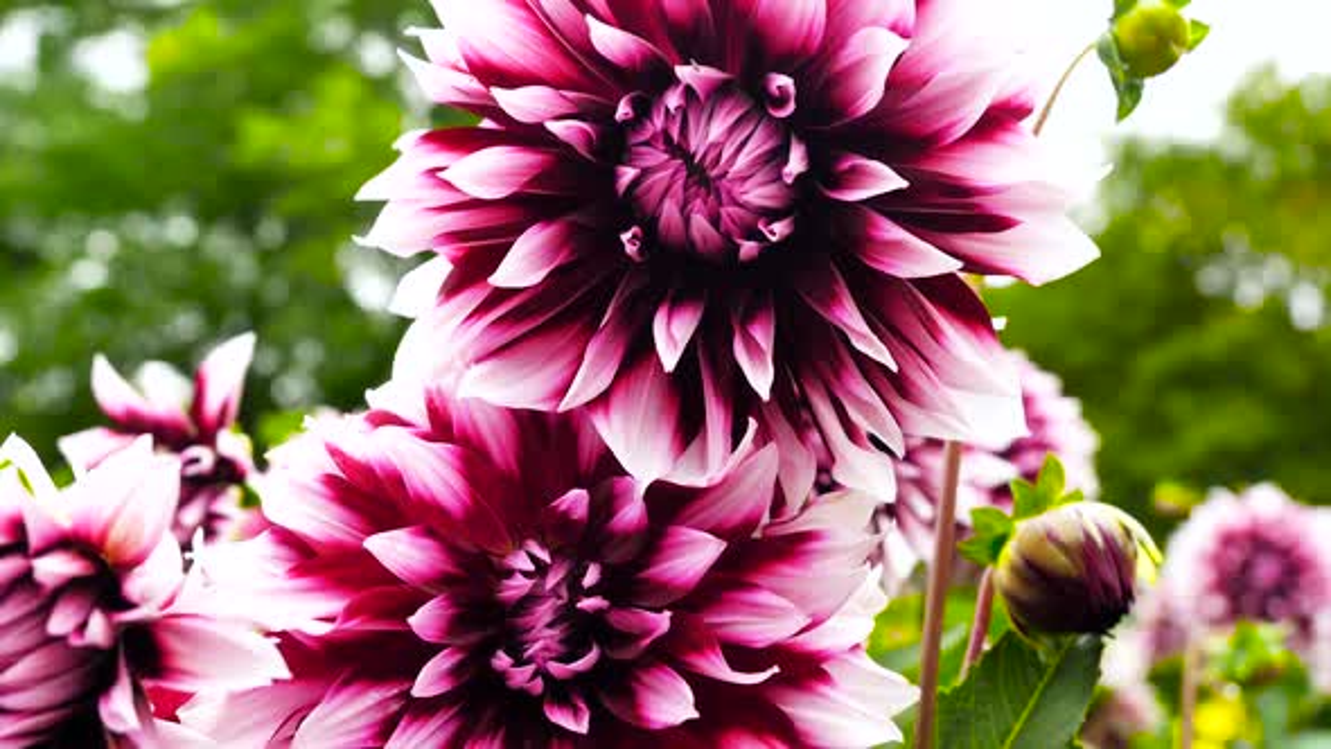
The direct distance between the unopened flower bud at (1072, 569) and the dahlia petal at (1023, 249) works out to 0.094 meters.
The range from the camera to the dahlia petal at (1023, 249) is 0.506 meters.
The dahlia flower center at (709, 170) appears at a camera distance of 0.507 meters.
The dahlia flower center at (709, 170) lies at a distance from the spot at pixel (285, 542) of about 0.131 meters.
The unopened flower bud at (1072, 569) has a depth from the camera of 0.557 meters.
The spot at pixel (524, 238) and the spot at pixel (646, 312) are 0.032 meters apart.
